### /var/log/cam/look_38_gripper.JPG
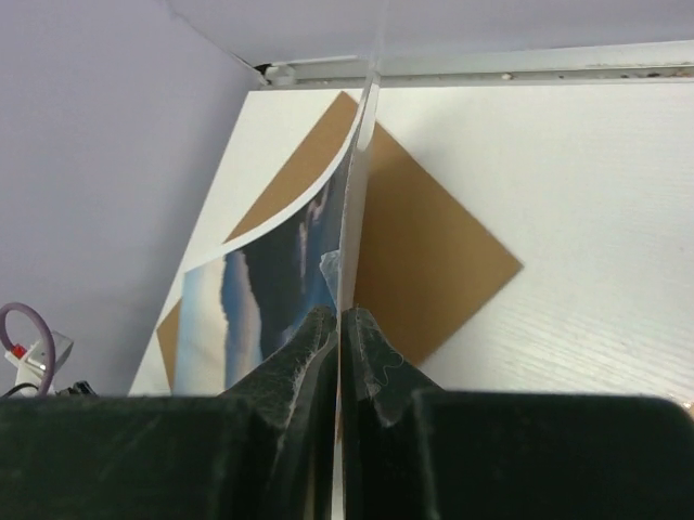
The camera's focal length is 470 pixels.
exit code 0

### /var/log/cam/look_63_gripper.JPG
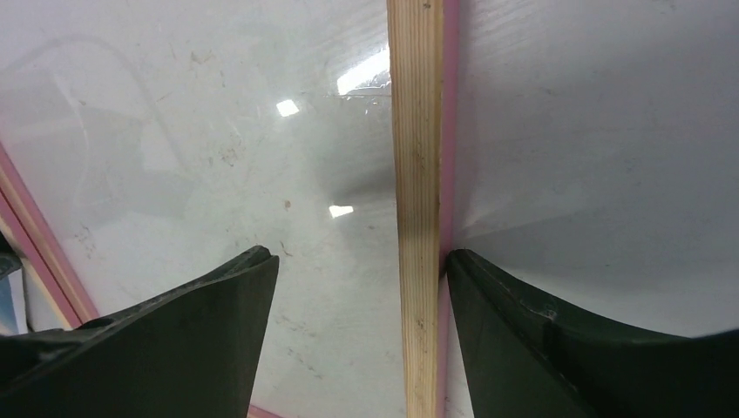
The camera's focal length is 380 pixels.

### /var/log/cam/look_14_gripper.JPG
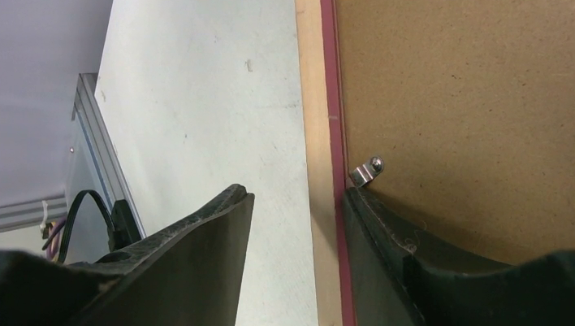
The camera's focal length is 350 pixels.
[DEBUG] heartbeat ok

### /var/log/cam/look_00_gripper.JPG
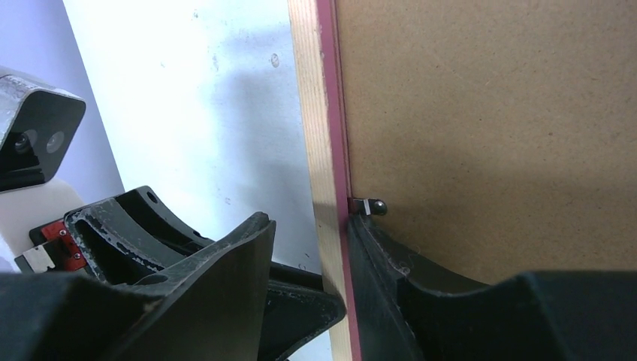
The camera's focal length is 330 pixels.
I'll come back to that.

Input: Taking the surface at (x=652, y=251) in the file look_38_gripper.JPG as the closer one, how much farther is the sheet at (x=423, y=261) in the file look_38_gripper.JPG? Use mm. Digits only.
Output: 104
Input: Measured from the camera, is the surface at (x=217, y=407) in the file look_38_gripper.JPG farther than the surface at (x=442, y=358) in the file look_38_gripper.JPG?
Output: No
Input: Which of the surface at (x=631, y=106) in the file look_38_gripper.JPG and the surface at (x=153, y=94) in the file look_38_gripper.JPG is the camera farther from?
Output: surface at (x=153, y=94) in the file look_38_gripper.JPG
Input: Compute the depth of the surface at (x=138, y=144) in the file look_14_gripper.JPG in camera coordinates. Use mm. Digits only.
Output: 357
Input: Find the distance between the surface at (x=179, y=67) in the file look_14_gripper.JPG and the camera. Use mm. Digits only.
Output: 273
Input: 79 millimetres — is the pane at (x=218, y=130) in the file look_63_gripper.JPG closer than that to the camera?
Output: No
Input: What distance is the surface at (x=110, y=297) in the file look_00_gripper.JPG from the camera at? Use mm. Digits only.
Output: 40
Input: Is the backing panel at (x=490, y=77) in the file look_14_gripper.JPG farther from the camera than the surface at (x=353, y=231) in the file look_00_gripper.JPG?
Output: No
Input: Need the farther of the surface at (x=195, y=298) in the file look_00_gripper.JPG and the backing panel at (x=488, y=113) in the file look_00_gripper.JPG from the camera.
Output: backing panel at (x=488, y=113) in the file look_00_gripper.JPG
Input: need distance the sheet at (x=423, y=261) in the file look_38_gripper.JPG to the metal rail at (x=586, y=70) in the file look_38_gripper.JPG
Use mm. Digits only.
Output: 195
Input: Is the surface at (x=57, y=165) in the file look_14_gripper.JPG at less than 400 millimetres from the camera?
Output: No
